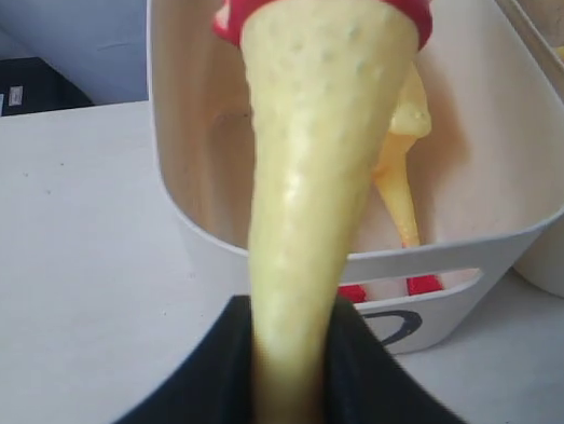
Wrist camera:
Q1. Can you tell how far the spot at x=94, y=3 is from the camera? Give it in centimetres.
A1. 53.4 cm

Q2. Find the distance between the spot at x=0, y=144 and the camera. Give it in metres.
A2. 0.407 m

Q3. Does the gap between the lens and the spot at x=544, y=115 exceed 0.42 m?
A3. no

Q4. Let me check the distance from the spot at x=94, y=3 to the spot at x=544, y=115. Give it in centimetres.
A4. 45.6 cm

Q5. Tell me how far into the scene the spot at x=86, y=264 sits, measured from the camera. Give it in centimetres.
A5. 34.7 cm

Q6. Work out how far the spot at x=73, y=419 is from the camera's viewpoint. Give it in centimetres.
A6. 29.4 cm

